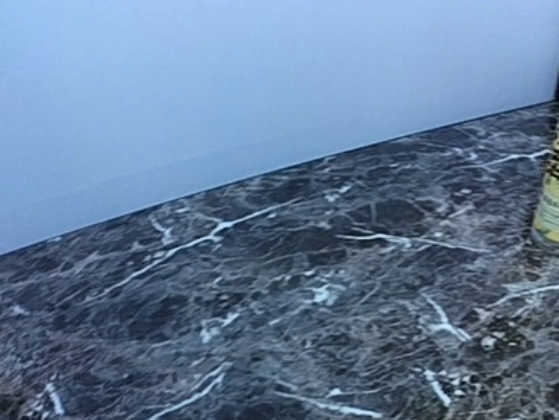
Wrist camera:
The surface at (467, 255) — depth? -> The camera is separated from the surface at (467, 255) by 19 inches.
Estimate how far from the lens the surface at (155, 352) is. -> The camera depth at the surface at (155, 352) is 16 inches.
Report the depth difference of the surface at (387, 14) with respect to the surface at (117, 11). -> The surface at (387, 14) is farther from the camera than the surface at (117, 11) by 6 inches.
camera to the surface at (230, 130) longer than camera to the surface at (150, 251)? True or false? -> True
